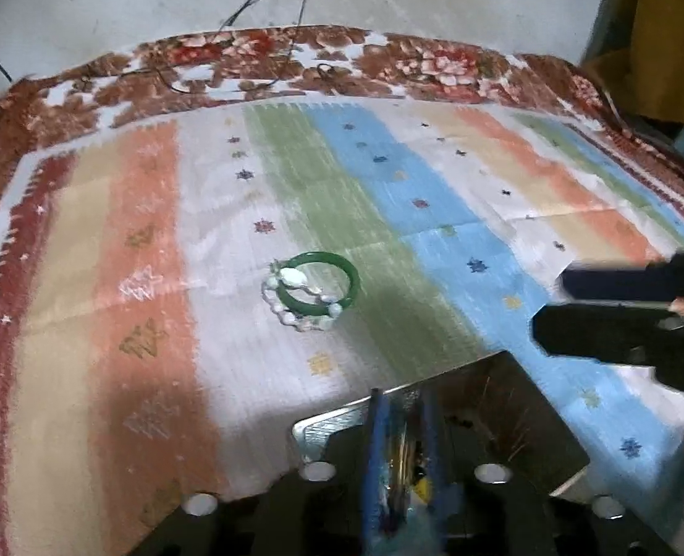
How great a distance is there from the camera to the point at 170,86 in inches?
26.57

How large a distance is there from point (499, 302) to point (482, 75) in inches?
34.42

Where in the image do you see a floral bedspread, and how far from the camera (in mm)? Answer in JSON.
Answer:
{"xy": [275, 62], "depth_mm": 802}

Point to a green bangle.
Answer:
[330,281]

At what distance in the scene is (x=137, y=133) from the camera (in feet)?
1.763

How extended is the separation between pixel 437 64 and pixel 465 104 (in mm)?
202

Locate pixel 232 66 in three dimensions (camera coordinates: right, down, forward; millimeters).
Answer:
(-272, -491, 765)

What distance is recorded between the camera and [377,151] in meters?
0.544

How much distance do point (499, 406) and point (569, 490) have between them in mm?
89

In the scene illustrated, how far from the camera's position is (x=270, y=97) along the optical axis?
0.663 m

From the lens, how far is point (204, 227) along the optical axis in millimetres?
381

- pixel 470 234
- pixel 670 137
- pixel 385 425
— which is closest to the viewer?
pixel 385 425

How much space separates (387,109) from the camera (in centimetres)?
68.7

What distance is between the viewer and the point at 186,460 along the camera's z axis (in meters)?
0.207

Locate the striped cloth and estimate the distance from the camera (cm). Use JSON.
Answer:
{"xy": [151, 247], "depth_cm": 35.1}

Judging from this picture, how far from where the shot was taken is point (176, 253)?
348 mm

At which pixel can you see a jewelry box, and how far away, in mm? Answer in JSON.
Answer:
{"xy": [522, 427], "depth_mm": 204}

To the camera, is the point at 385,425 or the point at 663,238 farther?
the point at 663,238

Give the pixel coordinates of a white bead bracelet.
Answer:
[299, 309]

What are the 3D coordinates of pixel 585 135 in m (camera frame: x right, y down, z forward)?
(0.661, -0.423, 0.853)

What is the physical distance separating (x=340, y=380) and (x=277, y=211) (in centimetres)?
21.6

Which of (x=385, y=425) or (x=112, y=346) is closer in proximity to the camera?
(x=385, y=425)
